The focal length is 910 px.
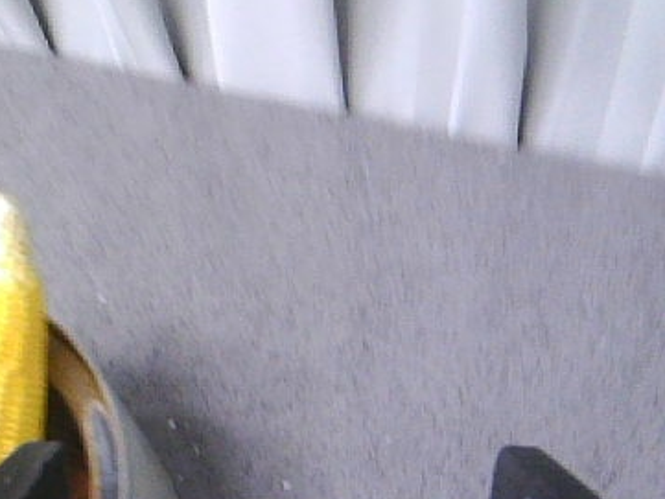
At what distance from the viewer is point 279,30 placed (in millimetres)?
616

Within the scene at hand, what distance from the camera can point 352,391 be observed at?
0.522 meters

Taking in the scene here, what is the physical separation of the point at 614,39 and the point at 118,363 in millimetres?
355

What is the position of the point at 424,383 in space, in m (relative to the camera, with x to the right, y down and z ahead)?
(0.053, 0.077, 0.522)

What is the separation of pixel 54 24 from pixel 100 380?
430 mm

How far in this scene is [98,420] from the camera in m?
0.371

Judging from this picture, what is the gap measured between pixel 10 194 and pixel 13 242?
0.299 metres

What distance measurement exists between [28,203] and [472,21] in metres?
0.323

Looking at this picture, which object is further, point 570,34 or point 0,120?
point 0,120

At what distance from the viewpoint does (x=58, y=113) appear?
0.688m

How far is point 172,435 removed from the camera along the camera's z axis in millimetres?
509

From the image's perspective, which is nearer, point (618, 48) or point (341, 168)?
point (618, 48)

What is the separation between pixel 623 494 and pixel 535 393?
2.77 inches

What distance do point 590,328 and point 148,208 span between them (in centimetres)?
29.7

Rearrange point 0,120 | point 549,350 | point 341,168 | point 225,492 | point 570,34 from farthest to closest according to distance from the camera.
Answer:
point 0,120 → point 341,168 → point 570,34 → point 549,350 → point 225,492

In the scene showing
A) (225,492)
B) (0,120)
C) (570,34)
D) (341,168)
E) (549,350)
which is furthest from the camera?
(0,120)

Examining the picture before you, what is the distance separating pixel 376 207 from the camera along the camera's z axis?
60.9 cm

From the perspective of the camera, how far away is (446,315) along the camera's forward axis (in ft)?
1.809

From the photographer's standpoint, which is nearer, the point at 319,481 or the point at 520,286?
the point at 319,481

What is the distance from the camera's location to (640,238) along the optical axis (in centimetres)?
57.7

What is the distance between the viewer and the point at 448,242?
58.6 cm

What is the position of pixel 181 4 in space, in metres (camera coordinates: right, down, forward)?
(-0.107, -0.173, 0.649)

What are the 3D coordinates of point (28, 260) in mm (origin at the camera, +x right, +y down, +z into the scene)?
(-124, 5, 366)
